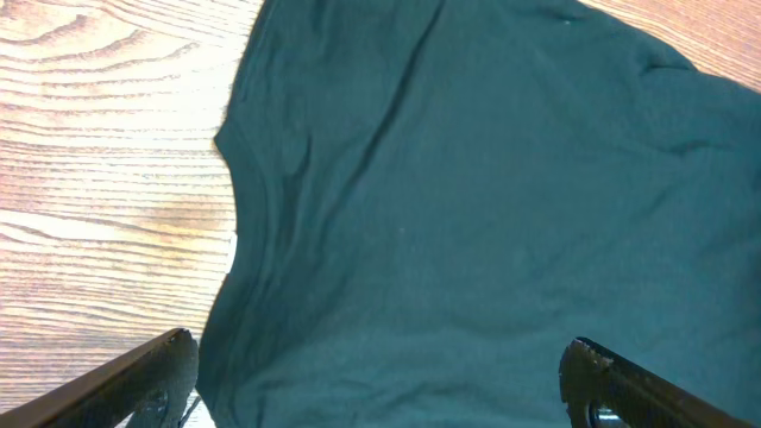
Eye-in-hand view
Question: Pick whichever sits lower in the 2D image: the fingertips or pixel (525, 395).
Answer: pixel (525, 395)

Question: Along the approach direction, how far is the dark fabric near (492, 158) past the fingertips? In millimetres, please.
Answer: 236 mm

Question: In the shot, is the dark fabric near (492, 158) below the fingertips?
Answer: no

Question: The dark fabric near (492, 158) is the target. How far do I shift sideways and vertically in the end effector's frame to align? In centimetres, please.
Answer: 9.1 cm right, 2.6 cm down

